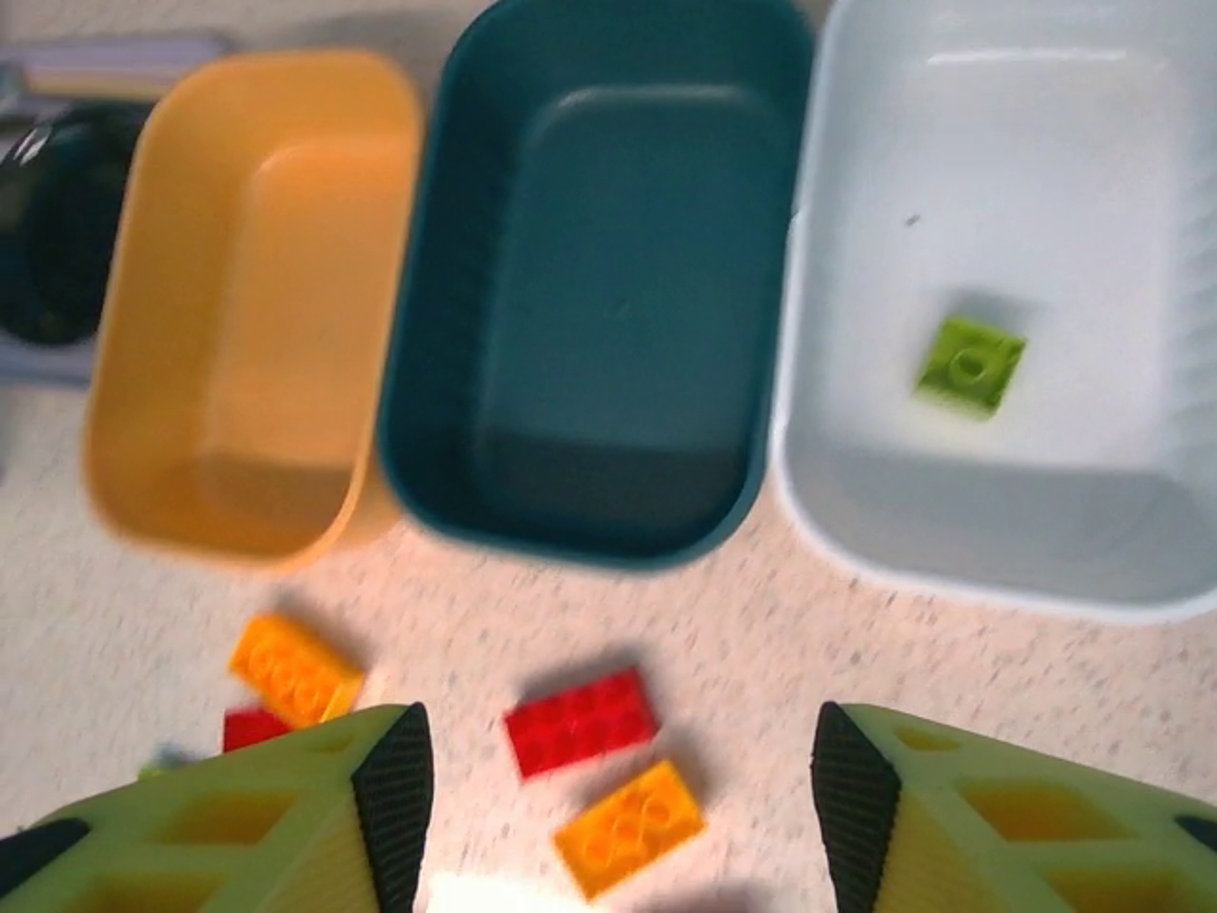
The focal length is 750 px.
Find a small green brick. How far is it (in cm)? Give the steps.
Location: (974, 356)
Edge pixels: (931, 350), (1010, 379)
Span in pixels = sqrt((1010 - 931)^2 + (379 - 350)^2) = 84 px
Actual span ≈ 3.1 cm
Distance = focal length * actual span / span in pixels = 750 * 3.1 / 84 = 27.7 cm
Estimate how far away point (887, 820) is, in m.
0.070
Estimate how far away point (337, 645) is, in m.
0.384
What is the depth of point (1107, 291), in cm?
30.0
